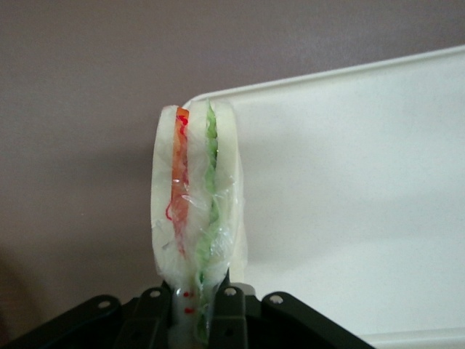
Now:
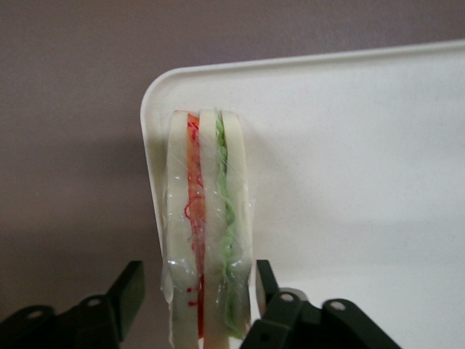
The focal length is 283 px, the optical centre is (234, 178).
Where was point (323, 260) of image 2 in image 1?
[345, 252]
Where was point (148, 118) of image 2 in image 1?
hidden
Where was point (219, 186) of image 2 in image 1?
moved
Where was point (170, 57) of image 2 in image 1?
[193, 84]
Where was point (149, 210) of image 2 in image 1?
hidden
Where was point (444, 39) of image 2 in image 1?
[435, 47]
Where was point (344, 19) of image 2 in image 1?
[344, 37]
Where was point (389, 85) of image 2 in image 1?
[390, 91]
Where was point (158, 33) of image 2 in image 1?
[182, 64]
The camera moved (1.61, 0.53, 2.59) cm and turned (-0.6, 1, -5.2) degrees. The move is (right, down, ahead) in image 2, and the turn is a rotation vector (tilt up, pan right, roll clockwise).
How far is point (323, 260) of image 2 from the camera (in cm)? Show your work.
In image 1: (345, 252)
Lens distortion: small
Without the rotation = (345, 252) rotated by (0.6, -1, 5.2) degrees = (332, 258)
Shift in x = 332 - 323 = 9 px, too small to triangulate
Depth by eye ~ 22.8 cm
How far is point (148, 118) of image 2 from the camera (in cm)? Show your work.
In image 1: hidden, so can't triangulate
Depth by eye ~ 21.0 cm
